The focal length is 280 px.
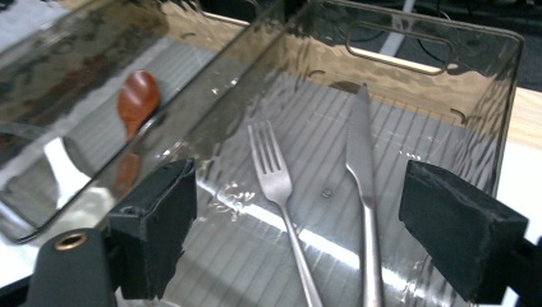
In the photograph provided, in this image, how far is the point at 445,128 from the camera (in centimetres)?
23.5

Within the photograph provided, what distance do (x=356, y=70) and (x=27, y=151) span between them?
32.3 centimetres

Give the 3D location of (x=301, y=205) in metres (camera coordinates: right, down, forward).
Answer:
(0.023, 0.039, 0.207)

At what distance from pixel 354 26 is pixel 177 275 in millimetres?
241

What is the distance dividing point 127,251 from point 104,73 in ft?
0.957

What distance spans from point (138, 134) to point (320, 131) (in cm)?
14.6

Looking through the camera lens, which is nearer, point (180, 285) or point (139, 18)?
point (180, 285)

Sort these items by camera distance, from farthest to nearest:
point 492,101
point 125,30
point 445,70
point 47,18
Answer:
point 47,18, point 125,30, point 445,70, point 492,101

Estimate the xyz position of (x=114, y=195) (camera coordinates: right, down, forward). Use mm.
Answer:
(-92, 25, 163)

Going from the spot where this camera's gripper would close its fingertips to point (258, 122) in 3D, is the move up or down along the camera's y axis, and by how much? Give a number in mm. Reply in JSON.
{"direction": "up", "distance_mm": 33}

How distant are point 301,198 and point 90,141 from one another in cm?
21.0

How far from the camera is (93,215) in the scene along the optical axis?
0.156 meters

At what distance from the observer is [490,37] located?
0.198m

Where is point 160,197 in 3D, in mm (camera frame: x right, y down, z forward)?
(-27, 11, 69)

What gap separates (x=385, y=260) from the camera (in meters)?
0.181

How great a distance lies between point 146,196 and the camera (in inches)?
2.71

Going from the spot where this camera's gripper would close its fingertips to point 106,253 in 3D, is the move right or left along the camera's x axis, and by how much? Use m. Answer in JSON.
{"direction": "left", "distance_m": 0.043}

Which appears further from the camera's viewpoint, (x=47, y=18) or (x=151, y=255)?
(x=47, y=18)

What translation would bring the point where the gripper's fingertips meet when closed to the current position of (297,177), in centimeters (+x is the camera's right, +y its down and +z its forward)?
(1.2, 1.2, 10.9)

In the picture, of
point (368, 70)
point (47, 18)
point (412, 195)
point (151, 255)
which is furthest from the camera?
point (47, 18)

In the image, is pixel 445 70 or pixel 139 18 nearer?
pixel 445 70

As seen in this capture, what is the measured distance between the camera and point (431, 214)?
80 millimetres

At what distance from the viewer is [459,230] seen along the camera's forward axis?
0.230ft

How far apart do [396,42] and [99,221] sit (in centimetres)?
25.4

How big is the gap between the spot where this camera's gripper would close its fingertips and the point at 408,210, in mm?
44

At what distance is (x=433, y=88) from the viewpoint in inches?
9.41

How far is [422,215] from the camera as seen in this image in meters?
0.085
